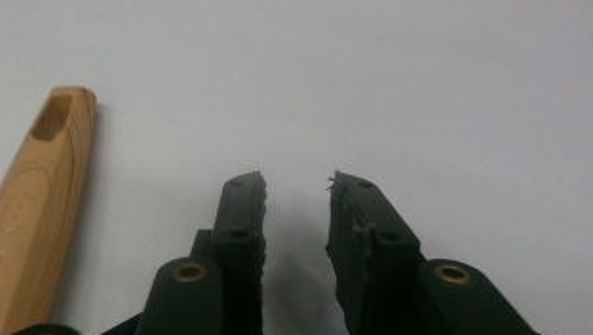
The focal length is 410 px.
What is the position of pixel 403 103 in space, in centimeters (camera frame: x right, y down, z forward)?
(4.1, -2.4, 16.6)

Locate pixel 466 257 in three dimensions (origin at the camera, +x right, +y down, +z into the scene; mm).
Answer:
(51, 27, 129)

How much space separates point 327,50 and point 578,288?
0.401 ft

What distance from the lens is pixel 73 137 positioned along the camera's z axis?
120 millimetres

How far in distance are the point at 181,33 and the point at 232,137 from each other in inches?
2.50

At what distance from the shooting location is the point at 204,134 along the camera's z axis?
14.4 cm

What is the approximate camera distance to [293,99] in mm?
160

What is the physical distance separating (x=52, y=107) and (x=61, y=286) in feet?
0.194

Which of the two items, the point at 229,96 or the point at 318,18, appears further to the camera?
the point at 318,18

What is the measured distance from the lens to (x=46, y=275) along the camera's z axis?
9.4cm

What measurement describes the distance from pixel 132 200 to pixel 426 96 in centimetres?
11.8

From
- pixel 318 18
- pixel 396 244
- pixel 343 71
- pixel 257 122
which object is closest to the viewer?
pixel 396 244

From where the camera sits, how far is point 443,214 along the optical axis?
137 mm

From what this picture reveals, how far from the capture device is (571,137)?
0.165 metres

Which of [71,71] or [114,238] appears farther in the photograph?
[71,71]

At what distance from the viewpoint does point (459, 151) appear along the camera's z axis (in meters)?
0.154

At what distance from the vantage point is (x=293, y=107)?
158 mm

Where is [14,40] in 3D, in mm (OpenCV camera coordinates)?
(-117, -53, 162)

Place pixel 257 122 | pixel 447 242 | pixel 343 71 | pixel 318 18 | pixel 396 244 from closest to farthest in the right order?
pixel 396 244 → pixel 447 242 → pixel 257 122 → pixel 343 71 → pixel 318 18

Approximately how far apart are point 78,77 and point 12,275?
0.092m

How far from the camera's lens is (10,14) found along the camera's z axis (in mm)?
173

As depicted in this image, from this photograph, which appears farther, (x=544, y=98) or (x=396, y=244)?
(x=544, y=98)
